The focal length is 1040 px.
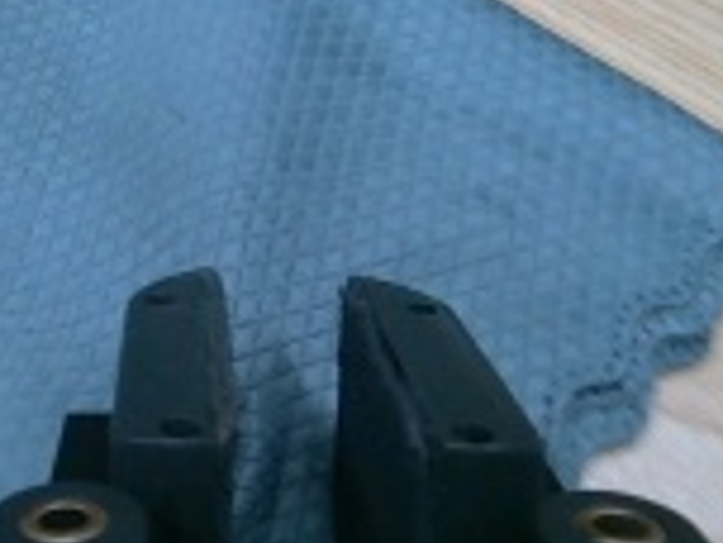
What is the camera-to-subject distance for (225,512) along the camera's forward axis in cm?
7.2

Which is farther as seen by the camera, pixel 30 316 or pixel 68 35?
pixel 68 35

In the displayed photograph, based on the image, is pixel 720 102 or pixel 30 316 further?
pixel 720 102

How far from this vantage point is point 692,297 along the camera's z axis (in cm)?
12.8

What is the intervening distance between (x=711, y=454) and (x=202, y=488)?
6.8 cm

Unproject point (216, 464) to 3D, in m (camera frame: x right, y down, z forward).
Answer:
(-0.010, 0.013, 0.070)

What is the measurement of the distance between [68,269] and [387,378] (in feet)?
0.15

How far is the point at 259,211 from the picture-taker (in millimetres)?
115

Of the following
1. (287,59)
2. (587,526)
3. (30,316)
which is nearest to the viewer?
(587,526)

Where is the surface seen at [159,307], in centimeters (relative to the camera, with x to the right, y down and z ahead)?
(-1.7, 0.3, 8.7)

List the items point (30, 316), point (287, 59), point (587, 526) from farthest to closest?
point (287, 59)
point (30, 316)
point (587, 526)

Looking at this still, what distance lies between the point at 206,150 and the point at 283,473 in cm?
4.2

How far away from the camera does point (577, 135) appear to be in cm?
12.5

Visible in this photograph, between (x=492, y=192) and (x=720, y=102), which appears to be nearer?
(x=492, y=192)

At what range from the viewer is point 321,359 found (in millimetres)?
104

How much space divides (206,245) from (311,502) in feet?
0.10

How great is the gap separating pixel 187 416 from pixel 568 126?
2.77 inches

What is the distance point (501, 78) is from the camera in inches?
5.17

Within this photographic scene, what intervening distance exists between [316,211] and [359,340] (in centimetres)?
2.9

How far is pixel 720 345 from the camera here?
0.413 feet

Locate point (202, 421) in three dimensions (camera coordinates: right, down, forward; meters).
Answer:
(-0.011, 0.011, 0.071)

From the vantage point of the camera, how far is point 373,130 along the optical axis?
0.12 metres

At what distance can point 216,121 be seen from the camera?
125 millimetres
